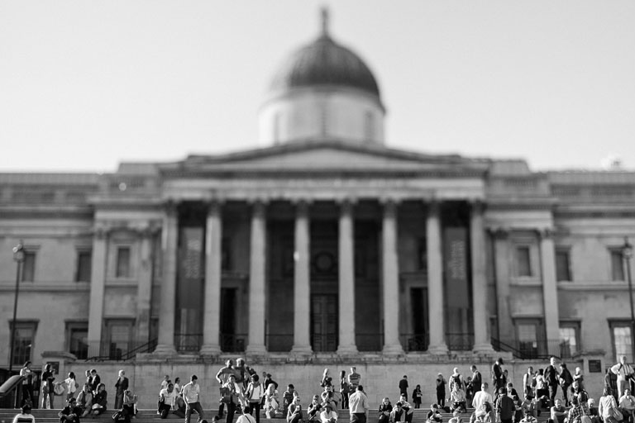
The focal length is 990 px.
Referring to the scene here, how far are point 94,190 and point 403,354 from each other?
19.6 metres

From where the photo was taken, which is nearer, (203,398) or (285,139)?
(203,398)

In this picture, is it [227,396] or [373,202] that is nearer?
[227,396]

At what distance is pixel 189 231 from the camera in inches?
1798

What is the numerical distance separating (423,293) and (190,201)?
1217 cm

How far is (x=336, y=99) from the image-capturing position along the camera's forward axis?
53538mm

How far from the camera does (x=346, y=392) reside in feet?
111

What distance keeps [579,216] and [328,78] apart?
1527 cm

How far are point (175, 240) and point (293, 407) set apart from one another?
17.1 m

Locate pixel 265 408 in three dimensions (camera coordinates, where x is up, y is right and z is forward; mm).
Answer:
(-6587, -1726, 33043)

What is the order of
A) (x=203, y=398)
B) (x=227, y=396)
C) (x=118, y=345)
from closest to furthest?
(x=227, y=396)
(x=203, y=398)
(x=118, y=345)

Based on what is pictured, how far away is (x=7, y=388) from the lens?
104 feet

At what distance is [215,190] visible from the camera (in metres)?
46.5

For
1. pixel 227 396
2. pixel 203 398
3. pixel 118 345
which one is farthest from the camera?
pixel 118 345

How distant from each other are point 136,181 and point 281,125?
8611 mm

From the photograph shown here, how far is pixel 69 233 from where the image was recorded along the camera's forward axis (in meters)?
51.1

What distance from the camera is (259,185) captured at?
4639 centimetres

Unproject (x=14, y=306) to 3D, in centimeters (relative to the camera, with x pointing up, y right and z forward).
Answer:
(-451, -1444, 4732)

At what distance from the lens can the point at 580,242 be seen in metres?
50.5

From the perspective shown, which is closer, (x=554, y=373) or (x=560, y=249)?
(x=554, y=373)

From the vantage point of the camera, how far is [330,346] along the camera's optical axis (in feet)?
157

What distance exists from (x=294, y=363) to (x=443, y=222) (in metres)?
11.7

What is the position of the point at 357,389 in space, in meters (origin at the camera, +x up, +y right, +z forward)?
(-5.33, 1.20, 29.57)
